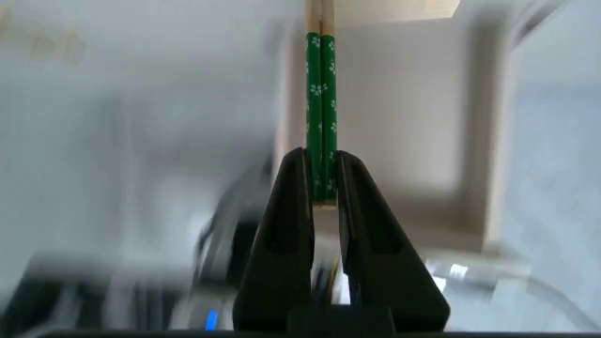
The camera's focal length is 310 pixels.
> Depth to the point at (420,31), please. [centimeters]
The camera is 57.8 centimeters from the point at (420,31).
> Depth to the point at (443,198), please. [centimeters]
The camera is 59.3 centimeters from the point at (443,198).
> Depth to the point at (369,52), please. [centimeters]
The camera is 61.2 centimeters from the point at (369,52).
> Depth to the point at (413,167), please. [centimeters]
The camera is 60.7 centimeters from the point at (413,167).
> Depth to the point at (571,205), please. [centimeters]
The camera is 80.2 centimeters from the point at (571,205).
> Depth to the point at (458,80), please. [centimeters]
The camera is 57.5 centimeters from the point at (458,80).
